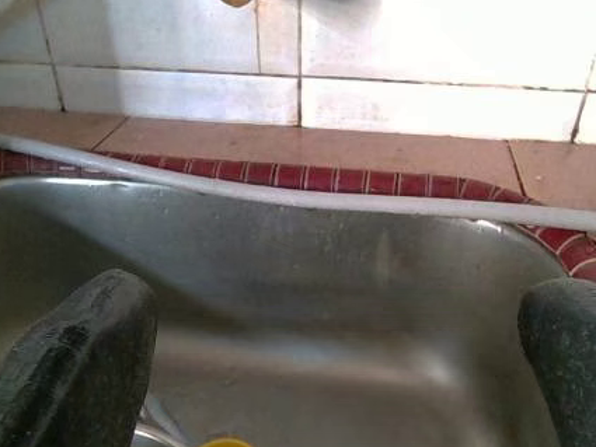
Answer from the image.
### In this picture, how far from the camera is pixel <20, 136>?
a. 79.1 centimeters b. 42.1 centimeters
b.

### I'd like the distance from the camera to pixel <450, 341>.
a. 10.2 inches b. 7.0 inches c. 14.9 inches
c.

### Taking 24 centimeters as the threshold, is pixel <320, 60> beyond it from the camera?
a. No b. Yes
b.

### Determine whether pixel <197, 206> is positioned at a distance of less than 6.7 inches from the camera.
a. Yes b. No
b.

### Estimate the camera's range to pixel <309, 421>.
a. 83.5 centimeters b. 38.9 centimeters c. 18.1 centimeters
b.

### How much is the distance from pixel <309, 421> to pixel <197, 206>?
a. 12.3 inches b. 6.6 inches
b.

